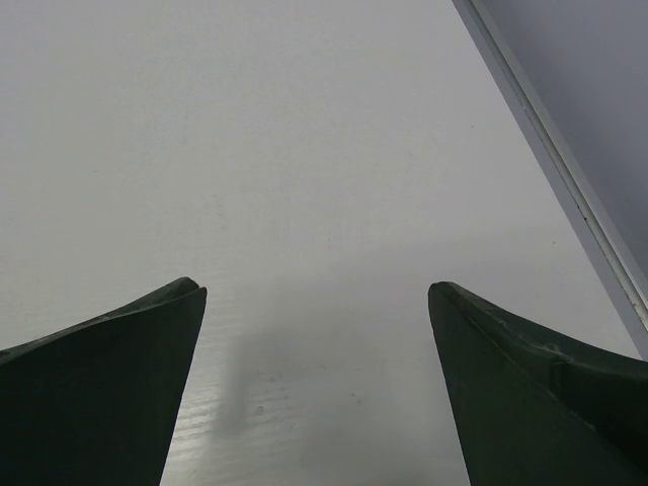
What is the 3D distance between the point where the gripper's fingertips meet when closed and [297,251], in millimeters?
86

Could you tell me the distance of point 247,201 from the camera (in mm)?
249

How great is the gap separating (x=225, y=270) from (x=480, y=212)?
0.164m

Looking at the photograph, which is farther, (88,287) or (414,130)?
(414,130)

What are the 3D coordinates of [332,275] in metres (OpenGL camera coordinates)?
(0.006, -0.020, -0.228)

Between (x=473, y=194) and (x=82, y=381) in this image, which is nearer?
(x=82, y=381)

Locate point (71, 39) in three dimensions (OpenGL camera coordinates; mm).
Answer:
(-202, 161, -317)

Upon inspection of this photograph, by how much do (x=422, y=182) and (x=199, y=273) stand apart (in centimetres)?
15.3

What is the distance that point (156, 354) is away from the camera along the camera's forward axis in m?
0.108

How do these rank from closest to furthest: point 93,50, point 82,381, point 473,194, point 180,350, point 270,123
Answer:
point 82,381
point 180,350
point 473,194
point 270,123
point 93,50

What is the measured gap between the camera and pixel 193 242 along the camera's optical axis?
232 millimetres

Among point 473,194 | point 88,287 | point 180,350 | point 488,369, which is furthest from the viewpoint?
point 473,194

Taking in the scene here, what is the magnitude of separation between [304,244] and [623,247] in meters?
0.219

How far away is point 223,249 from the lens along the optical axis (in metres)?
0.231

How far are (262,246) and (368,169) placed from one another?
90mm

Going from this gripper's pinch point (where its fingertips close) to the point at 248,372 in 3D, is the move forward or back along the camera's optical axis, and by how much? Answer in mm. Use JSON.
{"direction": "forward", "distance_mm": 49}

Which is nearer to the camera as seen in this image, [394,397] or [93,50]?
[394,397]

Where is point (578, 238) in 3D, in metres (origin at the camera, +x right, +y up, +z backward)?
(0.171, 0.001, -0.262)

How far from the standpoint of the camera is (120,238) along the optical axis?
23.1cm

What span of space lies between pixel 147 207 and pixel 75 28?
0.653 feet

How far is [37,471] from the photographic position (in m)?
0.067

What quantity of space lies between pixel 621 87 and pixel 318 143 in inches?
8.54

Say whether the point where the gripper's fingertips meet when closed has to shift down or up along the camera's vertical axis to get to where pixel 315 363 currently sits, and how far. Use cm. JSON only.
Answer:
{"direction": "down", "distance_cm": 4.5}

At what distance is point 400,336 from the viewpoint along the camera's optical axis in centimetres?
21.2

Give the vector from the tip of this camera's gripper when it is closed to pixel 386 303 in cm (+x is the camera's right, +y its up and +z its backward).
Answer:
(3.8, -1.7, -7.2)

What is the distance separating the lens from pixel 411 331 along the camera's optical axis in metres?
0.214

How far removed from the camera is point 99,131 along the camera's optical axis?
0.271 m
